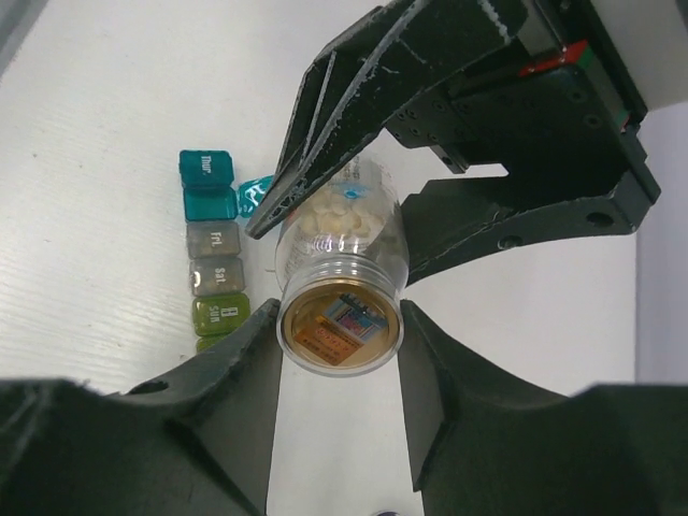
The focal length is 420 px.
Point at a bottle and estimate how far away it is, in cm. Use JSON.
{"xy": [342, 252], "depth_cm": 13.6}
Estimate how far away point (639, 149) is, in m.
0.13
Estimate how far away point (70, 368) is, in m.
0.28
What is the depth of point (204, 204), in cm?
32.1
